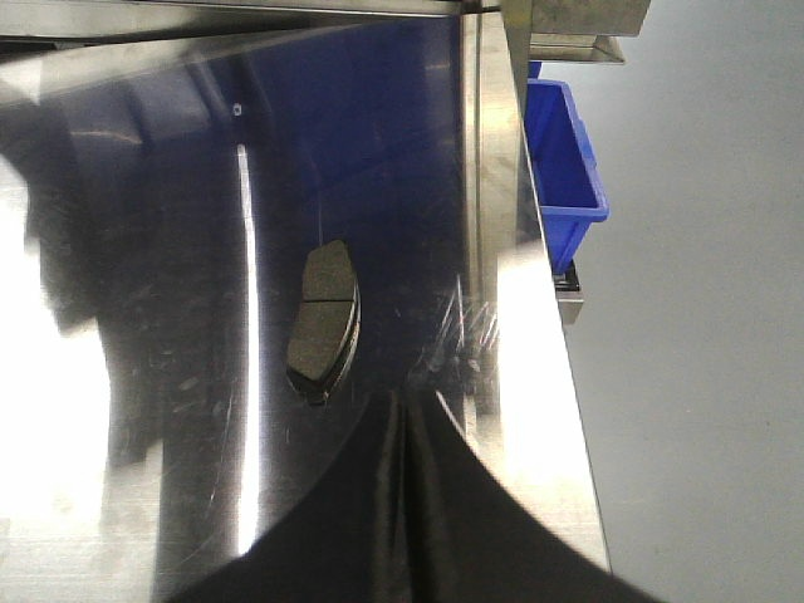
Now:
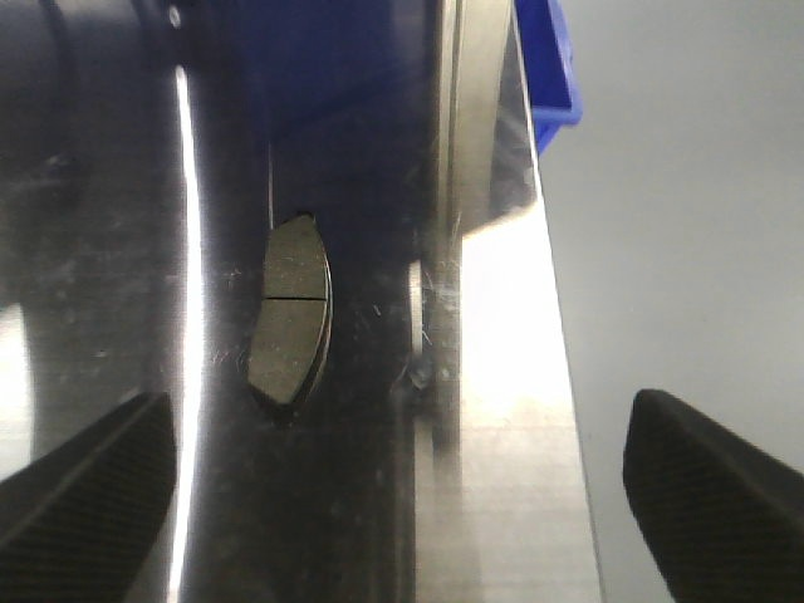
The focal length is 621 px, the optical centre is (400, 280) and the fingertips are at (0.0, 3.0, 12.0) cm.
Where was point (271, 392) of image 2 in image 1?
[305, 371]
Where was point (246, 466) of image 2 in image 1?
[283, 435]
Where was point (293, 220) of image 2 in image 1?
[328, 243]
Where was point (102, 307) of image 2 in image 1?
[171, 317]
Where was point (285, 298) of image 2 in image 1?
[320, 300]
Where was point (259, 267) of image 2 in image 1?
[299, 281]
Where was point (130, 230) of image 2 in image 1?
[196, 261]
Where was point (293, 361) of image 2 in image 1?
[324, 347]
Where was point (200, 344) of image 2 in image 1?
[250, 342]
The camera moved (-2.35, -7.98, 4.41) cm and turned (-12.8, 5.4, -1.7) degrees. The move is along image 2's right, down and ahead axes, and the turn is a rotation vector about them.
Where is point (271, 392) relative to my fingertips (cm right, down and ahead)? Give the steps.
In image 1: (305, 371)
Lens distortion: small
Corrected for the turn = (305, 371) rotated by (12.8, -5.4, 1.7) degrees = (244, 228)
Parallax in y = 228 − 392 = -164 px
Pixels from centre = 228 − 280 = -52 px
Depth = (focal length × move down − pixels from centre × move ahead) ÷ parallax = (621 × (-7.98) − (-52) × 4.41) ÷ (-164) = (-4955.58 − (-229.32)) ÷ (-164) = -4726.26 ÷ (-164) = 28.8 cm
Right of the camera = (x − centre x) × depth ÷ focal length = (271 − 400) × 28.8 ÷ 621 = -6.0 cm
Down from the camera = (y − centre y) × depth ÷ focal length = (392 − 280) × 28.8 ÷ 621 = 5.2 cm
From the fingertips = (right, down, depth) − fingertips = (-6.0, 5.2, 28.8) − (0.0, 3.0, 12.0) = (-6.0, 2.2, 16.8) cm
Between the fingers? no
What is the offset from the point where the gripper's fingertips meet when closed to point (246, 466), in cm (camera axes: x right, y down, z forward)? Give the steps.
In image 1: (283, 435)
Lens distortion: small
Corrected for the turn = (283, 435) rotated by (12.8, -5.4, 1.7) degrees = (223, 291)
Parallax in y = 291 − 466 = -175 px
Pixels from centre = 291 − 280 = 11 px
Depth = (focal length × move down − pixels from centre × move ahead) ÷ parallax = (621 × (-7.98) − 11 × 4.41) ÷ (-175) = (-4955.58 − 48.51) ÷ (-175) = -5004.09 ÷ (-175) = 28.6 cm
Right of the camera = (x − centre x) × depth ÷ focal length = (246 − 400) × 28.6 ÷ 621 = -7.1 cm
Down from the camera = (y − centre y) × depth ÷ focal length = (466 − 280) × 28.6 ÷ 621 = 8.6 cm
From the fingertips = (right, down, depth) − fingertips = (-7.1, 8.6, 28.6) − (0.0, 3.0, 12.0) = (-7.1, 5.6, 16.6) cm
Between the fingers? no
